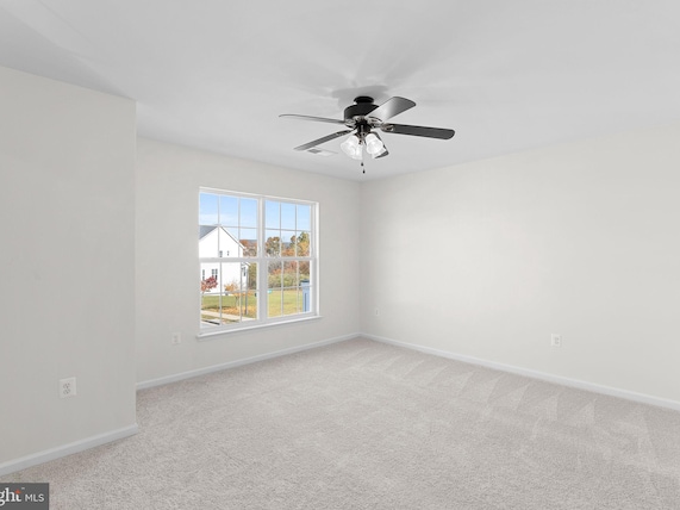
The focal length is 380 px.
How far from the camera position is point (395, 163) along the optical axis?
4.73 metres

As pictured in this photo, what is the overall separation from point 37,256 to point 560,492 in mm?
3468

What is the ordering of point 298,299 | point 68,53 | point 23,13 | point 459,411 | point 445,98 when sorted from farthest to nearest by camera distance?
1. point 298,299
2. point 459,411
3. point 445,98
4. point 68,53
5. point 23,13

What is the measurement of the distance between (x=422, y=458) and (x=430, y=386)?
138 cm

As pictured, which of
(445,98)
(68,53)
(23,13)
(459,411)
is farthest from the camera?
(459,411)

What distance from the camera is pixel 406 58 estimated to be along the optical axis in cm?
217

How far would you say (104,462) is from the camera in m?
2.47

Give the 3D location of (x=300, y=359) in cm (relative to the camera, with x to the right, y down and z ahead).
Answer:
(-49, 131, 480)

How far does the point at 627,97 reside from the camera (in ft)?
8.80

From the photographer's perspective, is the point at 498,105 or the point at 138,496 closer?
the point at 138,496

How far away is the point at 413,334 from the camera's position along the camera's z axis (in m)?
5.28

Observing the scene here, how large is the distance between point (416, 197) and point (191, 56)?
11.8 feet

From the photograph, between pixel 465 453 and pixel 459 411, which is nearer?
pixel 465 453

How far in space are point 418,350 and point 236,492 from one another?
136 inches

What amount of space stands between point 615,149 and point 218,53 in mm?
3533

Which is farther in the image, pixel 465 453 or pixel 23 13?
pixel 465 453

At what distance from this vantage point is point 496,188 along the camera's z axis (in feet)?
14.5

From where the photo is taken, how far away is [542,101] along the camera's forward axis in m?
2.77

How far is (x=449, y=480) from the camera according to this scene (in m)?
2.25

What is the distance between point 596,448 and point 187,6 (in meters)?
3.57

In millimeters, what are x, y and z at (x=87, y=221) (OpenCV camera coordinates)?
(-1748, -234, 2680)

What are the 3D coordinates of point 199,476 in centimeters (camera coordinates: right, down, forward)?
(-85, 133, 232)

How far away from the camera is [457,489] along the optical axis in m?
2.17
